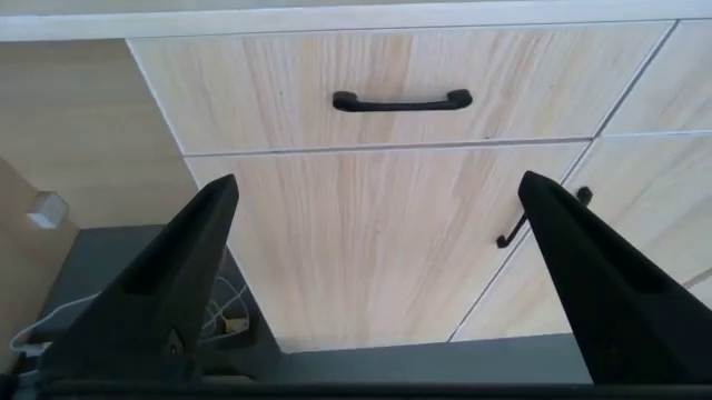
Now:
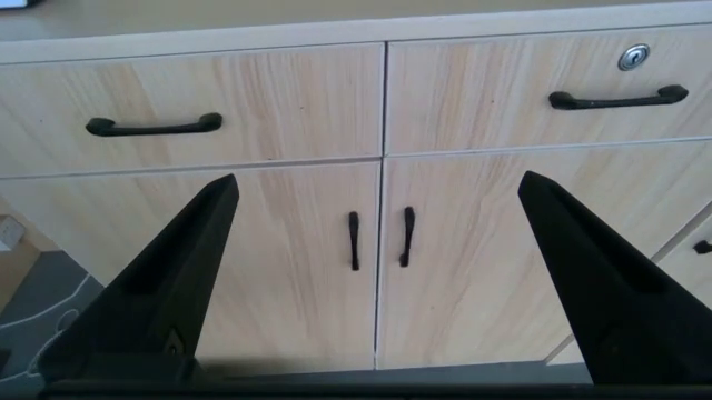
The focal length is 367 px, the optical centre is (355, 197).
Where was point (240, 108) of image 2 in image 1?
[492, 82]
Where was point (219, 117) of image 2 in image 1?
[468, 94]
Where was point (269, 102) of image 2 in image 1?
[521, 77]
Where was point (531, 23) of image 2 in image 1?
out of view
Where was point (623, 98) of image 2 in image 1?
out of view
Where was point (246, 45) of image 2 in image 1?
[541, 19]
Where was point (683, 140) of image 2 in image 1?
out of view
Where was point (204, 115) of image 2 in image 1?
[451, 91]
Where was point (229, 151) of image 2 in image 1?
[450, 125]
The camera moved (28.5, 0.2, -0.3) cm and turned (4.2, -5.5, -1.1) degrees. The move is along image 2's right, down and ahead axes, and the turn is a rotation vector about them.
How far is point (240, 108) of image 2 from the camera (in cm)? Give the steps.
In image 1: (492, 82)
Lens distortion: small
Without the rotation = (492, 82) rotated by (-4.2, 5.5, 1.1) degrees = (533, 110)
Parallax in x = 533 - 240 = 293 px
Pixels from centre = 533 - 355 = 178 px
Depth = (focal length * move right - pixels from centre * move ahead) / parallax = (367 * 28.5 - 178 * (-0.3)) / 293 = (10459.5 - (-53.4)) / 293 = 10512.9 / 293 = 35.9 cm
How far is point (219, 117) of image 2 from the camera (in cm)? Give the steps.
In image 1: (468, 94)
Lens distortion: small
Without the rotation = (468, 94) rotated by (-4.2, 5.5, 1.1) degrees = (507, 122)
Parallax in x = 507 - 219 = 288 px
Pixels from centre = 507 - 355 = 152 px
Depth = (focal length * move right - pixels from centre * move ahead) / parallax = (367 * 28.5 - 152 * (-0.3)) / 288 = (10459.5 - (-45.6)) / 288 = 10505.1 / 288 = 36.5 cm
